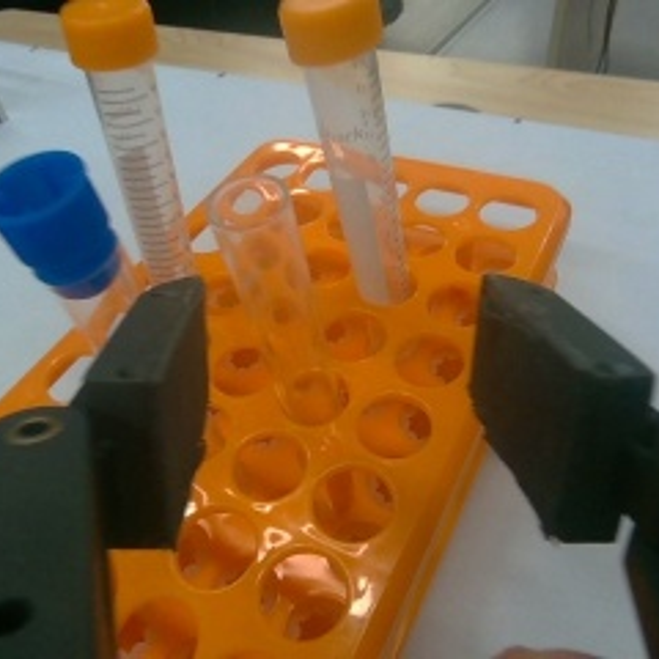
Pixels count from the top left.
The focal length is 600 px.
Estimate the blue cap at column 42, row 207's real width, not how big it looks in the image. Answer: 14 mm
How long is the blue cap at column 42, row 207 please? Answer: 23 mm
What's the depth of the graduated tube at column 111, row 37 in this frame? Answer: 135 mm
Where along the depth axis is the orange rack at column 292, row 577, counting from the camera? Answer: 126 mm
